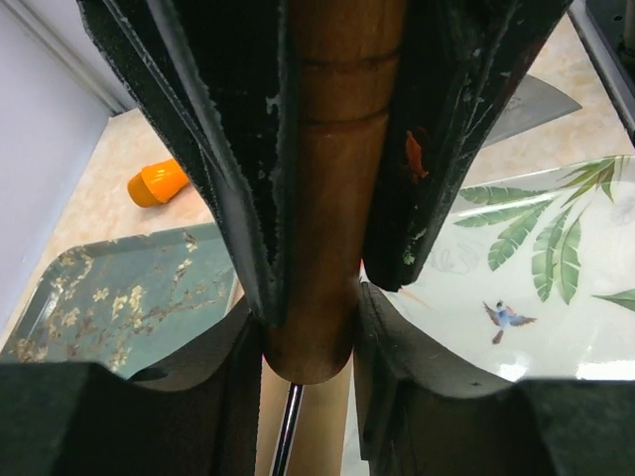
Q1. How far is pixel (625, 105) away from pixel (17, 95)?
A) 773 mm
B) 372 mm
C) 179 mm
A1. A)

Q2. How far does the camera sit from pixel (207, 189)?
A) 88 mm
B) 163 mm
A2. A)

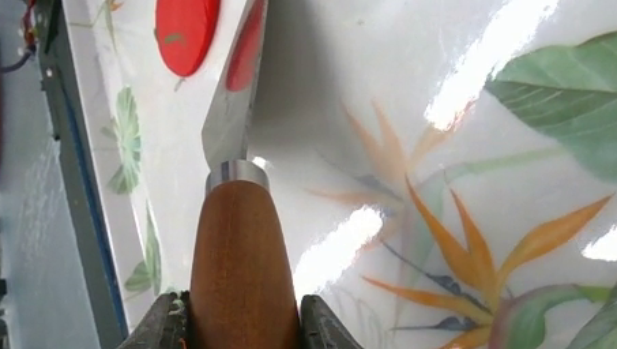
Q3. How far is pixel (301, 315) away from pixel (282, 134)?
A) 105 mm
B) 54 mm
A3. A)

Q4. How far does the camera sit from pixel (426, 291)?
A) 83 mm
B) 118 mm
C) 167 mm
D) 58 mm
A4. C)

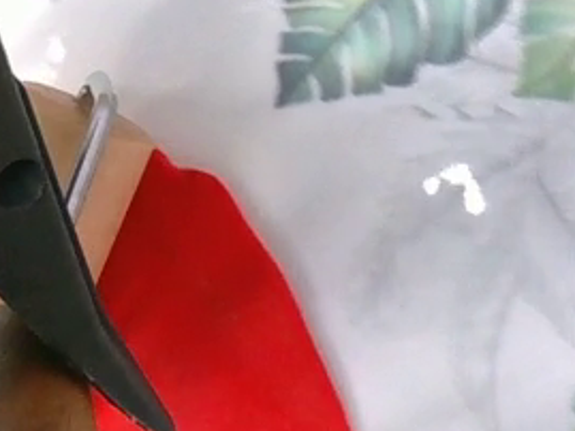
Q5. How far is pixel (573, 327) away from pixel (531, 410)?
A) 82 mm
B) 41 mm
C) 21 mm
A5. C)

Q6. How far does the camera sit from pixel (80, 56)?
A) 260 mm
B) 129 mm
C) 63 mm
A6. A)

